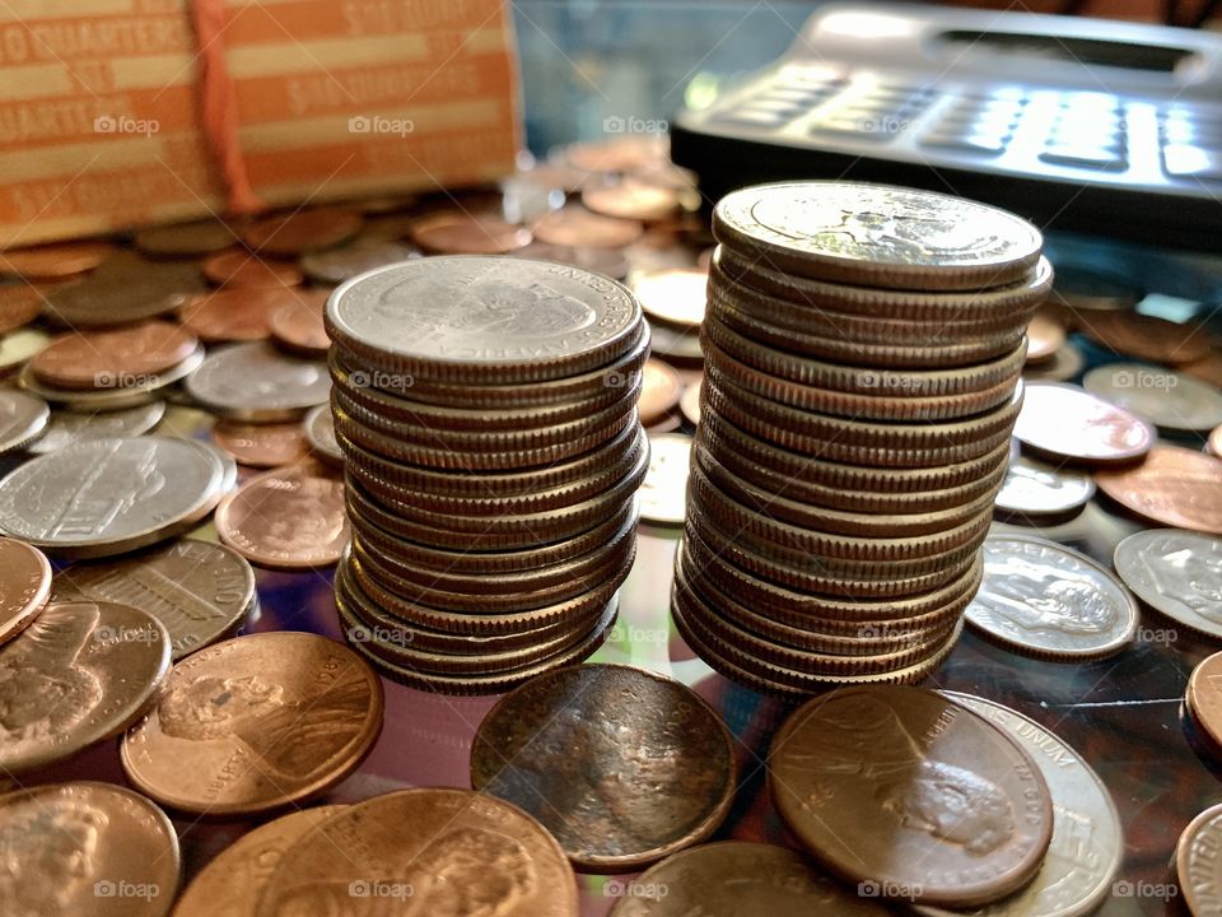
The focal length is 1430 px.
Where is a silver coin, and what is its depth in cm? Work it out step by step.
Position in the image: (1050, 600)
Endpoints: (984, 577), (1136, 631)
Size in the image = sqrt((1136 - 984)^2 + (631 - 577)^2) = 161 px
Real size: about 1.4 cm
Depth = focal length * real size / size in the image = 1430 * 1.4 / 161 = 12.4 cm
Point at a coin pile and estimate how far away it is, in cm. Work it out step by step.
Position in the image: (849, 427)
Endpoints: (792, 690), (903, 190)
Size in the image = sqrt((903 - 792)^2 + (690 - 190)^2) = 512 px
Real size: about 3.6 cm
Depth = focal length * real size / size in the image = 1430 * 3.6 / 512 = 10.1 cm
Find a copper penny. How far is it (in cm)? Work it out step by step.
Position in the image: (910, 795)
Endpoints: (773, 741), (1045, 848)
Size in the image = sqrt((1045 - 773)^2 + (848 - 741)^2) = 292 px
Real size: about 2.0 cm
Depth = focal length * real size / size in the image = 1430 * 2.0 / 292 = 9.8 cm
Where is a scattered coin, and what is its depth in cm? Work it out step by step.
Position in the image: (256, 725)
Endpoints: (124, 768), (381, 684)
Size in the image = sqrt((381 - 124)^2 + (768 - 684)^2) = 270 px
Real size: about 2.0 cm
Depth = focal length * real size / size in the image = 1430 * 2.0 / 270 = 10.6 cm
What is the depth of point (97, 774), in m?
0.10
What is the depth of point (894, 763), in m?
0.10
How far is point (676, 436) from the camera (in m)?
0.14
